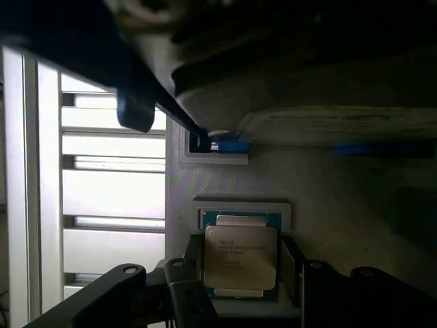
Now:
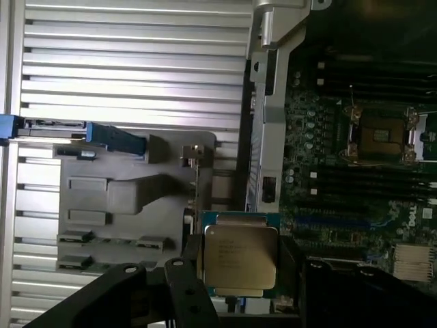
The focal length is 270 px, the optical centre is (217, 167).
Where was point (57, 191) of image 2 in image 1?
[156, 231]
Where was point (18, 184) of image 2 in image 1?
[64, 217]
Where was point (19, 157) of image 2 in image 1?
[63, 157]
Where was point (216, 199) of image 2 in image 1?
out of view
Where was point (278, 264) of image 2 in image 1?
on the gripper
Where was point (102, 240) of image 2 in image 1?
out of view
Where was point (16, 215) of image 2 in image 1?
[64, 283]
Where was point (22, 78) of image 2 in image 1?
out of view
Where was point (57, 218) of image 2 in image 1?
hidden
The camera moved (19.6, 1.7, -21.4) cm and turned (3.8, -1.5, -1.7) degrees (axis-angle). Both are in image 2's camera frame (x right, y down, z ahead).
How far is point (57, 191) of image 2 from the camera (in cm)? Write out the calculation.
Same point in image 1: (156, 231)
Lens distortion: small
With the camera's turn undone = (156, 231) rotated by (-3.8, 1.5, 1.7) degrees = (160, 248)
Shift in x = 160 − 57 = 103 px
Pixels from centre = 160 − 217 = -57 px
Depth = (focal length × move right − pixels from centre × move ahead) ÷ shift = (270 × 19.6 − (-57) × (-21.4)) ÷ 103 = (5292 − 1219.8) ÷ 103 = 4072.2 ÷ 103 = 39.5 cm
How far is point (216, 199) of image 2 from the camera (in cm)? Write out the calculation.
Same point in image 1: out of view, so can't triangulate
Depth ≈ 37.2 cm
